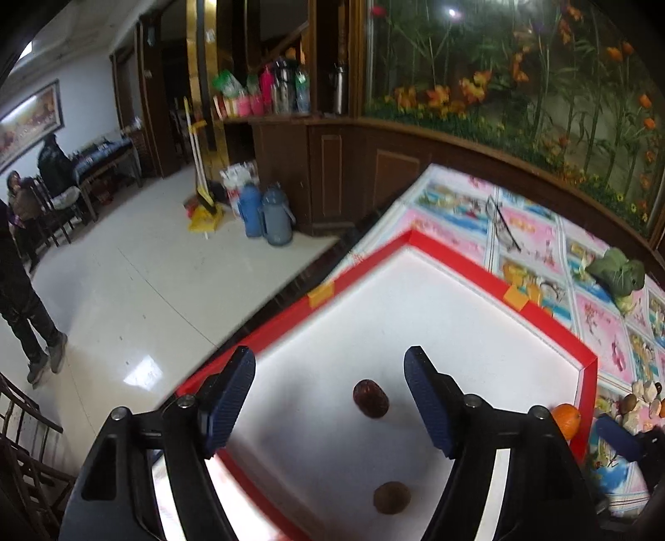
Q: distance from camera to point (212, 421)? Roughly is fine.
A: The depth is 7 centimetres.
Q: Find the difference in distance from the camera, point (165, 293) versus point (204, 406). Roughly is fine.
A: Around 118 centimetres deeper.
Q: Tell me the distance between the camera and point (336, 289). Roughly is fine.
A: Maybe 20 centimetres.
